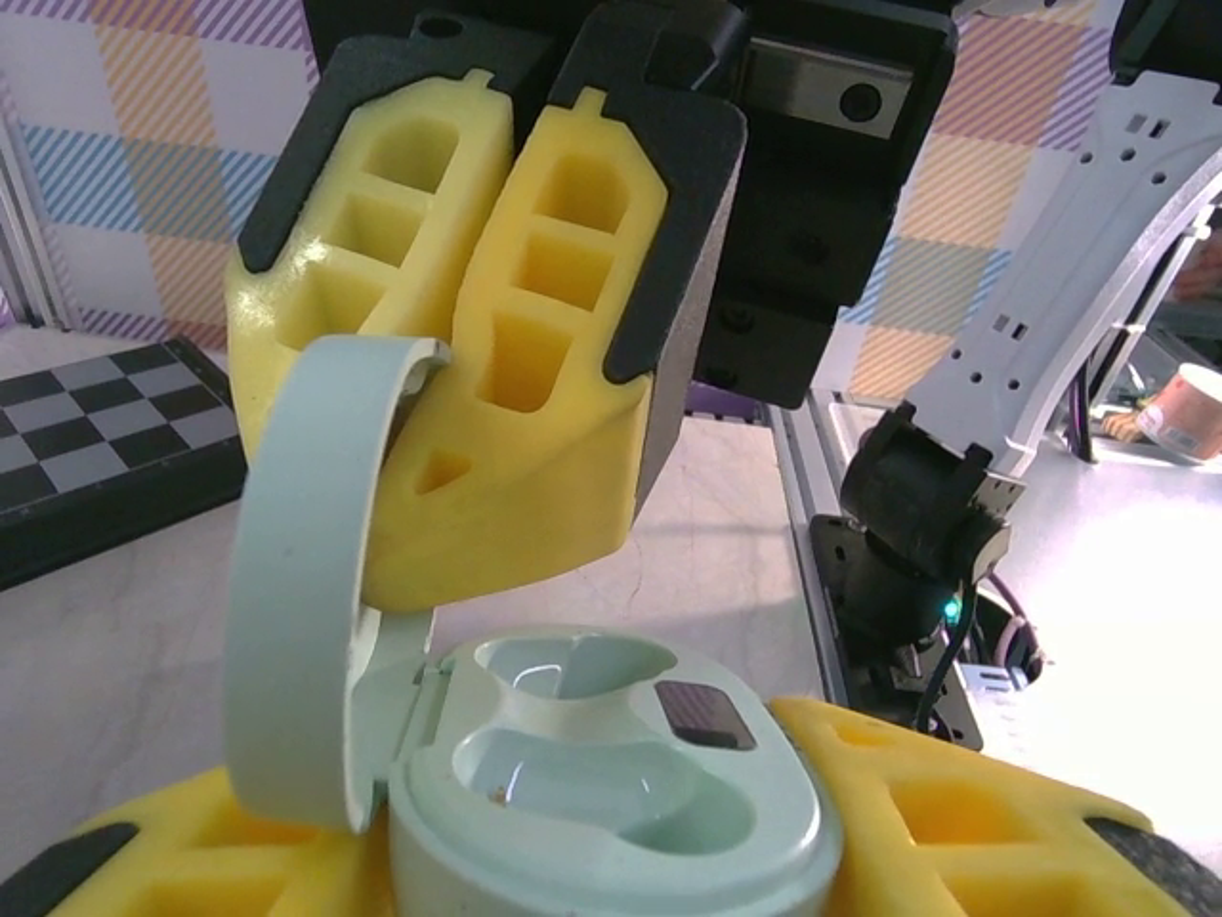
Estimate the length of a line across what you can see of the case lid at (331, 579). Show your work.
Actual span ≈ 3.9 cm
Edges: (315, 824), (347, 338)
Apparent span = √((347 - 315)² + (824 - 338)²) = 487 px
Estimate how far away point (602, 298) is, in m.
0.084
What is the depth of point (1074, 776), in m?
0.419
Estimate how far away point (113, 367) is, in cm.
57.6
